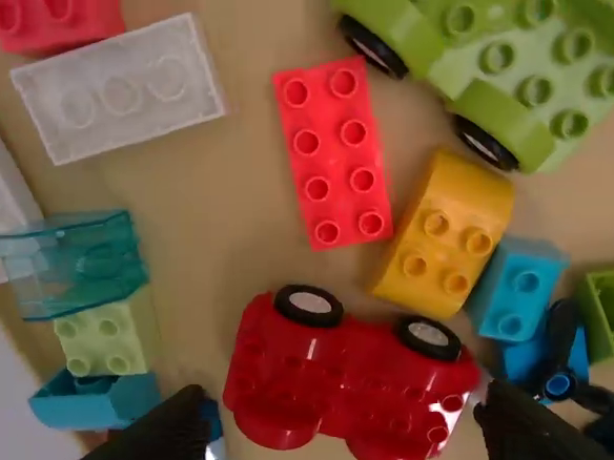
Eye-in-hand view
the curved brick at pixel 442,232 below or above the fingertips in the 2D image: above
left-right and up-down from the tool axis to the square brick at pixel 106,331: 94 mm left, 25 mm down
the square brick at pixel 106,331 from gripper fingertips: 115 mm
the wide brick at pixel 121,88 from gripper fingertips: 125 mm
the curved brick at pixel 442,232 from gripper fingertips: 72 mm
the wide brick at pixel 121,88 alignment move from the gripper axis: 76 mm left, 63 mm up
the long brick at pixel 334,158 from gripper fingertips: 84 mm
